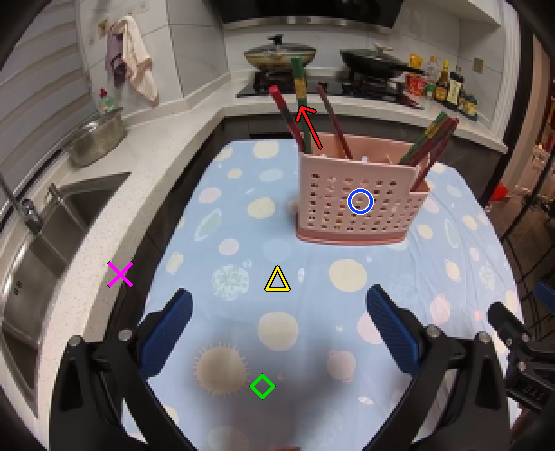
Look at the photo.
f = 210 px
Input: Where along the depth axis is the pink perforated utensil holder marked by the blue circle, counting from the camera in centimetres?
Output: 24.8 centimeters.
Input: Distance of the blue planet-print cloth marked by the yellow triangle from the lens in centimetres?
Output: 27.8 centimeters.
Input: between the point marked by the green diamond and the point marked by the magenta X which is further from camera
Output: The point marked by the magenta X.
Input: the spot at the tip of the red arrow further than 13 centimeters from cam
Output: Yes.
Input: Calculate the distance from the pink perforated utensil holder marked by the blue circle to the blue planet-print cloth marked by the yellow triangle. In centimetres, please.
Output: 14.5 centimeters.
